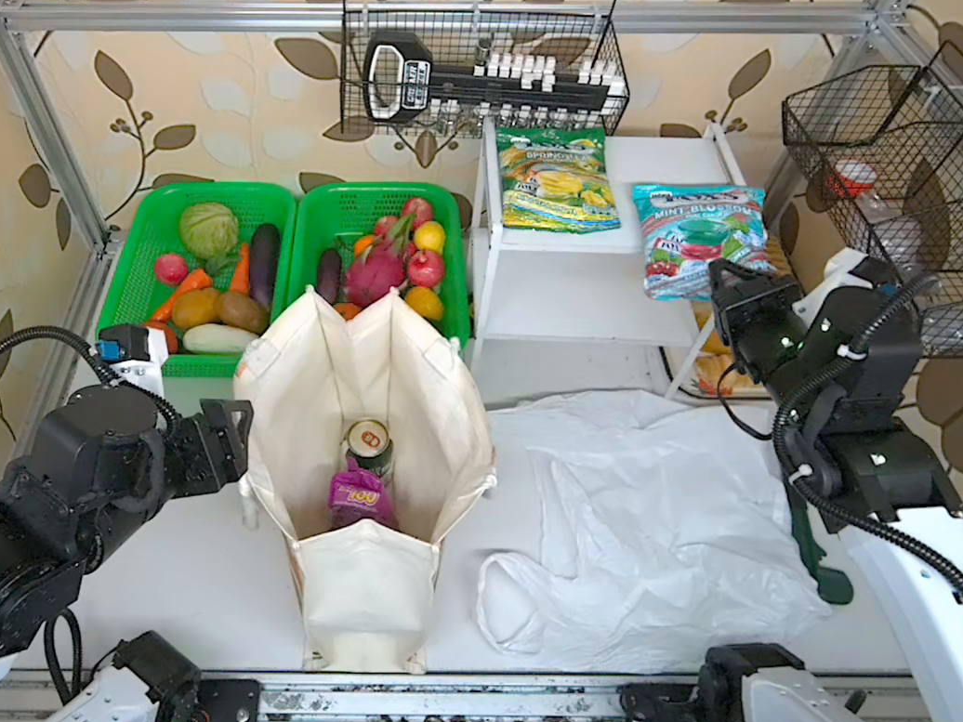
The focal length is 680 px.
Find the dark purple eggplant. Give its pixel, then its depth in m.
(265, 242), 1.160 m
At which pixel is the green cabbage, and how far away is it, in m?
(210, 229), 1.130 m
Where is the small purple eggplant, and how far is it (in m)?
(329, 265), 1.146 m
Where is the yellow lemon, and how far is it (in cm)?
(428, 236), 112.3 cm
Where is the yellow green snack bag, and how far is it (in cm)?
(554, 179), 77.7 cm
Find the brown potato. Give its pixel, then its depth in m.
(238, 311), 1.035 m
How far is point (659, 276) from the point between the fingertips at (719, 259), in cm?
6.2
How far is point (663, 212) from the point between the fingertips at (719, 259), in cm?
8.1
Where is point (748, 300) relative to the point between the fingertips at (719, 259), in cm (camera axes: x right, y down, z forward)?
-2.3, 4.2, -9.7
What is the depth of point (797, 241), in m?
1.142
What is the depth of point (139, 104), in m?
1.063
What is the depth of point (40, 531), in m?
0.430
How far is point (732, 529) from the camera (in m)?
0.881
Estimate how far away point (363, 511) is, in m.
0.778
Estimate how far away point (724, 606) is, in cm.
78.8
